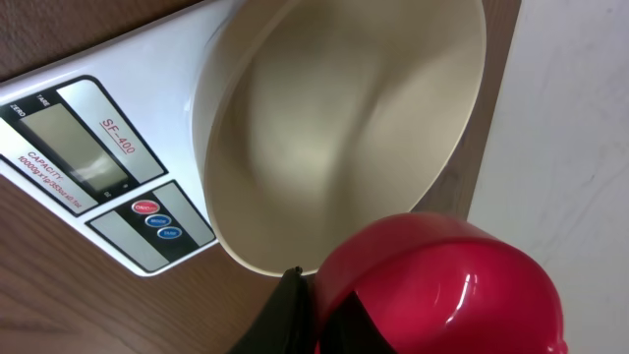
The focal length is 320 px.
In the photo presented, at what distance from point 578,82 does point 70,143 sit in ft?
1.503

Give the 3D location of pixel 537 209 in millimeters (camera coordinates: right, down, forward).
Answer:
(341, 50, 491)

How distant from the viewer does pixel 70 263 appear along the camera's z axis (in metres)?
0.207

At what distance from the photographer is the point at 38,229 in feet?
0.605

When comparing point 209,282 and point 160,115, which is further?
point 209,282

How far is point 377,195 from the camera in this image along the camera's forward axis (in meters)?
0.225

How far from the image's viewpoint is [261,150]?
19.8cm

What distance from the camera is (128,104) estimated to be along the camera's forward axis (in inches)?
6.18

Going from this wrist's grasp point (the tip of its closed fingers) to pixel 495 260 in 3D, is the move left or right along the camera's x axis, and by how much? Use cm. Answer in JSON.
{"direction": "right", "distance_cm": 5.6}

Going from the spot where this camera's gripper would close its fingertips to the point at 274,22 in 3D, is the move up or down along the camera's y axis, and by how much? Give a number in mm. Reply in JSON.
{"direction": "up", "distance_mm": 80}

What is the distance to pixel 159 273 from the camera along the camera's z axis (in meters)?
0.256

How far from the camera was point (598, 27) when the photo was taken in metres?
0.306

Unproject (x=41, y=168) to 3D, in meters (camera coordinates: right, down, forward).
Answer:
(-0.136, -0.004, 0.155)

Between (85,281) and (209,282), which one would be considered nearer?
(85,281)

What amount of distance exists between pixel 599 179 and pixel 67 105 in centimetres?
52.0

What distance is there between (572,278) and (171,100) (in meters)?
0.629

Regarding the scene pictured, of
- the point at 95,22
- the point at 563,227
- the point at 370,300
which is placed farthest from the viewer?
the point at 563,227

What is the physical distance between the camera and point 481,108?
1.405 feet

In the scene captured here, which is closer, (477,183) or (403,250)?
(403,250)

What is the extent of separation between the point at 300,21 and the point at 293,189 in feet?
0.341

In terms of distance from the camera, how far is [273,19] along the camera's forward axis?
0.308ft

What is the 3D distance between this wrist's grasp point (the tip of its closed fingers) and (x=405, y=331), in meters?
0.038

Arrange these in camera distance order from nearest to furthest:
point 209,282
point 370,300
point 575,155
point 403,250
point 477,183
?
point 403,250 → point 370,300 → point 209,282 → point 575,155 → point 477,183

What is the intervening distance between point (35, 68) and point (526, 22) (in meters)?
0.440

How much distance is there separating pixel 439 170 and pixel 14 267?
10.61 inches

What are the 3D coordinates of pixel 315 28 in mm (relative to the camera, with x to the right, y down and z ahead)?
(-1, -81, 172)

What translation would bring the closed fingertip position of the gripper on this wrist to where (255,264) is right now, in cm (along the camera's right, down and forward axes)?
(-2.9, 0.7, 5.6)
